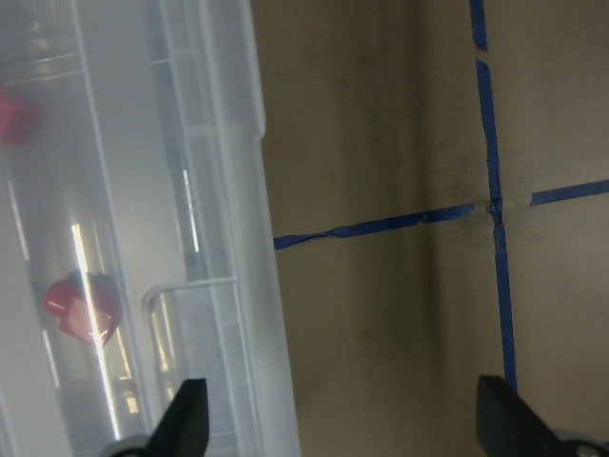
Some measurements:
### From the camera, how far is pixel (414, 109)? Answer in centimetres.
34.0 cm.

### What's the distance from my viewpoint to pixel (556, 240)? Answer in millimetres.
363 mm.

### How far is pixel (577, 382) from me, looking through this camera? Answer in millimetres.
387 mm.

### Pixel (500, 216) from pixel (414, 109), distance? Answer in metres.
0.112 m.

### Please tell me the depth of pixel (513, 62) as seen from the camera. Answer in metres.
0.336 m.

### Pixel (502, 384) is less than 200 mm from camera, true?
Yes.

